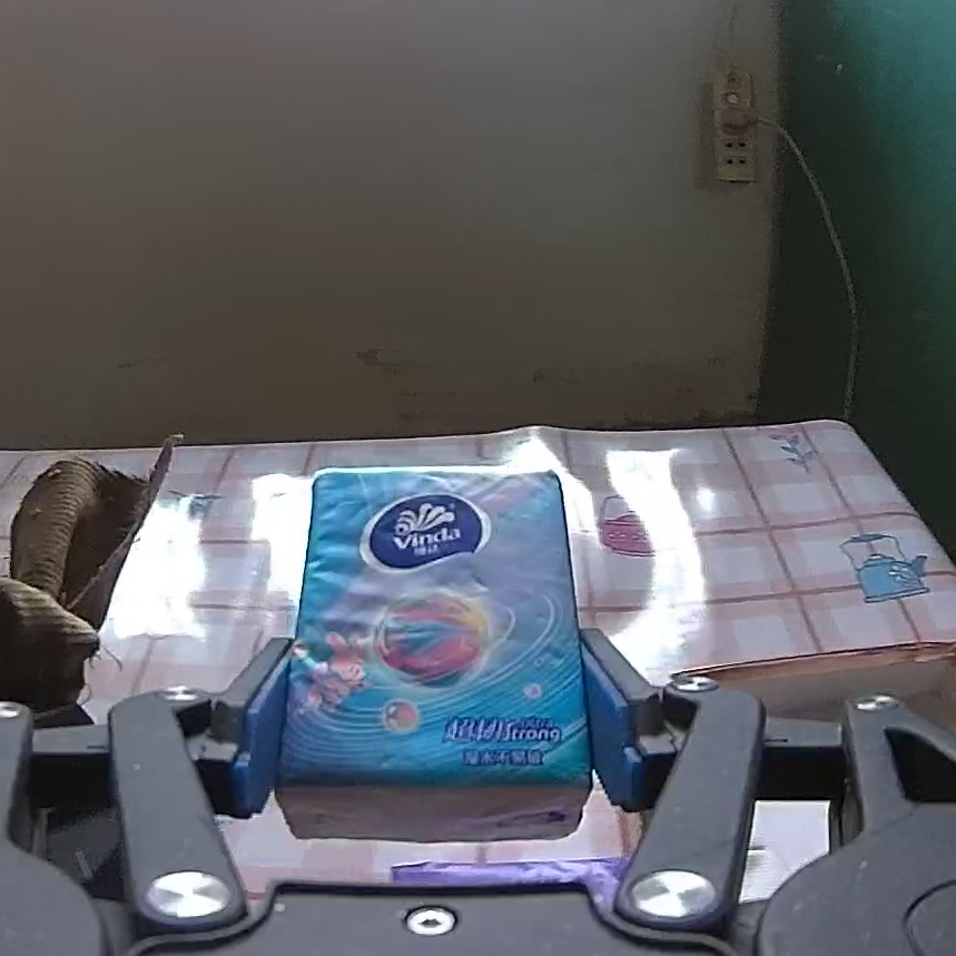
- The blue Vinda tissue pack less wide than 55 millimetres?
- yes
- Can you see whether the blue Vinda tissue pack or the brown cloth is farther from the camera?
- the brown cloth
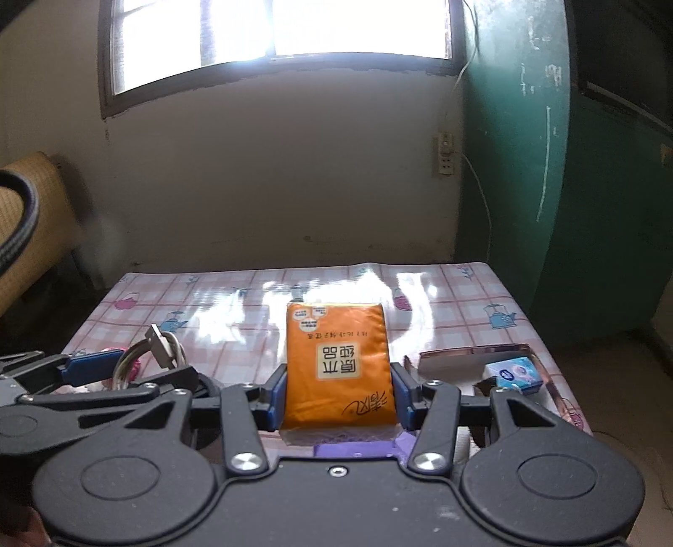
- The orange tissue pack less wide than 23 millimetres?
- no
